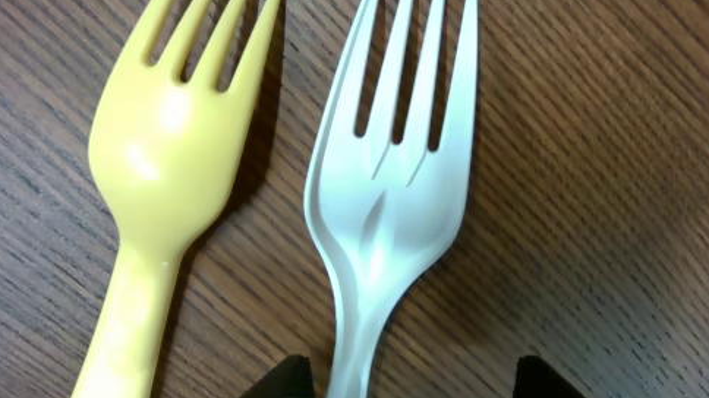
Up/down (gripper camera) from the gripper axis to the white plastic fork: up
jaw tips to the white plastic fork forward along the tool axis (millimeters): 15
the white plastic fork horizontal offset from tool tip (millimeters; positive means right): -5
